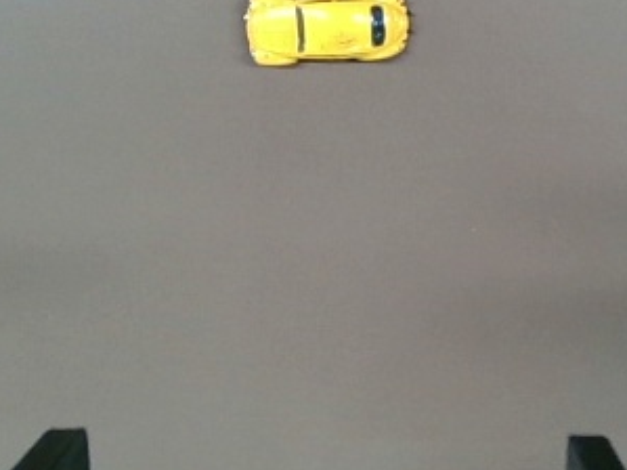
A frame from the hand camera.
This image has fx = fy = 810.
further back: the car seen at column 323, row 28 or the surface at column 305, row 382: the surface at column 305, row 382
the surface at column 116, row 267 observed depth: 609 mm
depth to the surface at column 13, row 288: 620 mm
